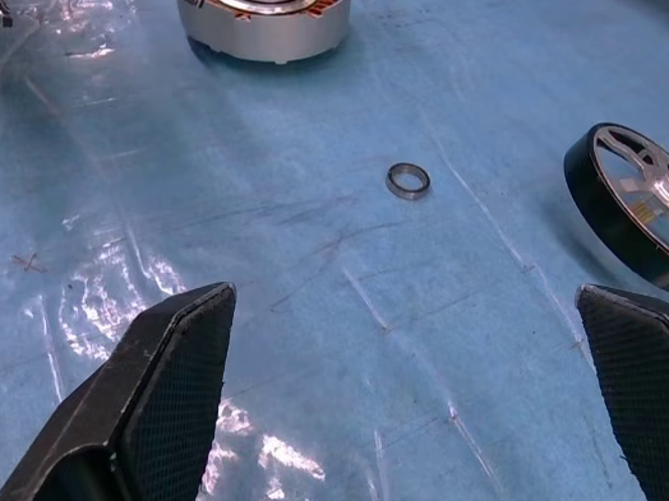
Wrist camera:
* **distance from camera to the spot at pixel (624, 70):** 32.4 cm.
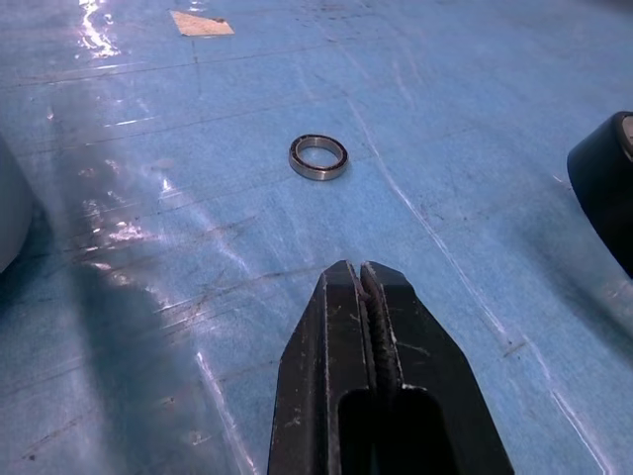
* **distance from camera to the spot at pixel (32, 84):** 14.3 cm.
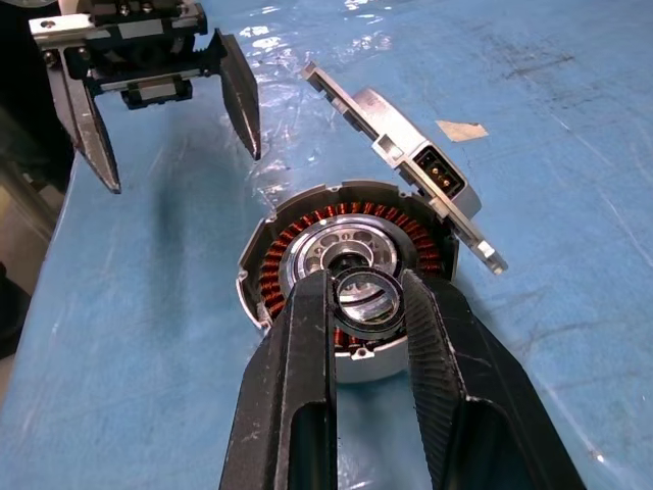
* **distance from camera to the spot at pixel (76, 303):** 21.5 cm.
